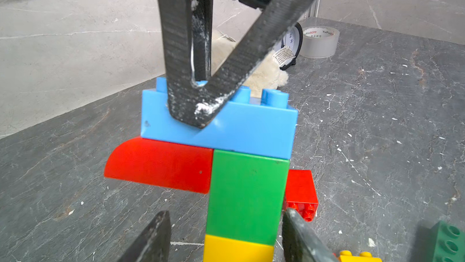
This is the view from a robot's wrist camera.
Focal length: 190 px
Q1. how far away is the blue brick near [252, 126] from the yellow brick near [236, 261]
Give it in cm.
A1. 5.8 cm

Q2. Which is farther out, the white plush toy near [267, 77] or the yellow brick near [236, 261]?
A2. The white plush toy

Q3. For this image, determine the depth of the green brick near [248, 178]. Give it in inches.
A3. 3.2 in

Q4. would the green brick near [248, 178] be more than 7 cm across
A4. Nope

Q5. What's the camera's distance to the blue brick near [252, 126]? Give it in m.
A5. 0.078 m

